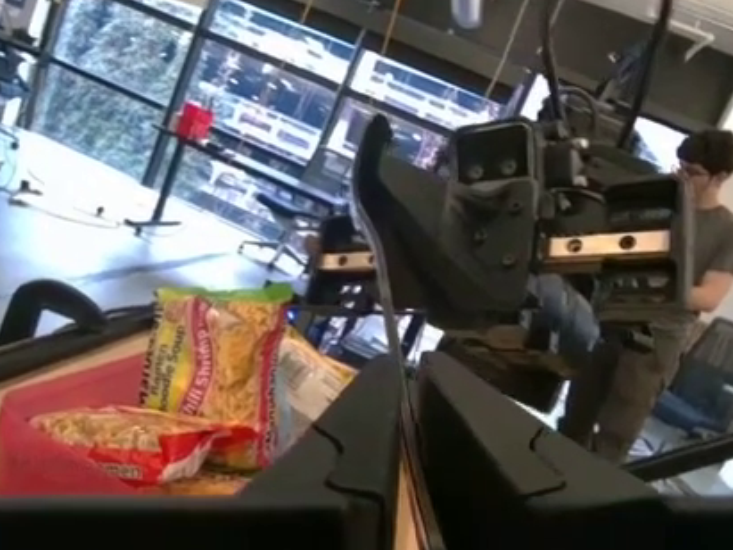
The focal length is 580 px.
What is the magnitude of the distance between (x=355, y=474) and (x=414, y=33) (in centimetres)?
447.9

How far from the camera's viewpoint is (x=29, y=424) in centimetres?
33.4

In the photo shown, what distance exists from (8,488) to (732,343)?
13.938 feet

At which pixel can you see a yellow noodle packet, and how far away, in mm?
[218,366], 420 mm

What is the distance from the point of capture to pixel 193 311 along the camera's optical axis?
0.439 meters

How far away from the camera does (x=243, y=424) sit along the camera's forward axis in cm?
40.5

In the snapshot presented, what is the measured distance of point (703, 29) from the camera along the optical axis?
378.2 centimetres

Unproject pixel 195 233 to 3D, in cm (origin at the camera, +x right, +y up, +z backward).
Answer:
(-135.9, 33.1, -456.8)

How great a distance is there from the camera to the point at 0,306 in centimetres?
238.7

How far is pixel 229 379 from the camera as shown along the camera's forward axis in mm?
417

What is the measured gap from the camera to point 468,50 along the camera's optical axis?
13.517 feet

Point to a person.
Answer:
(701, 256)

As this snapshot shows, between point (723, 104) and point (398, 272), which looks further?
point (723, 104)

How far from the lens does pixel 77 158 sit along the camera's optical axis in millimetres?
4645

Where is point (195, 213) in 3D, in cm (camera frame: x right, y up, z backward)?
(-134.1, 48.0, -450.9)

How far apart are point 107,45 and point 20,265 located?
8.116 feet

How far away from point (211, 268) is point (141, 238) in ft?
1.927

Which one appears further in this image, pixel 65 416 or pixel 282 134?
pixel 282 134

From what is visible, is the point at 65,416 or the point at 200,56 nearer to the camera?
the point at 65,416
